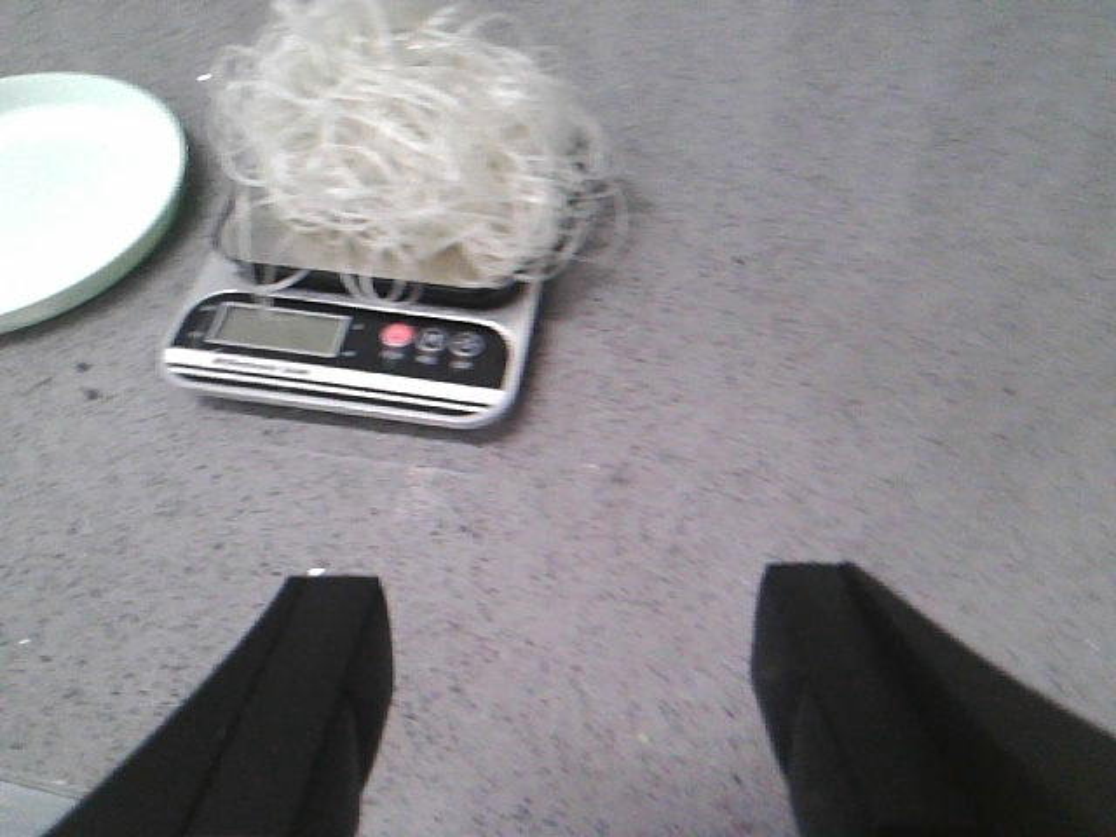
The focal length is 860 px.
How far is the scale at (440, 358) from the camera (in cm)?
36.8
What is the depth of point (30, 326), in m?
0.390
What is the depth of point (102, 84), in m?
0.463
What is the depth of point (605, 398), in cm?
36.2
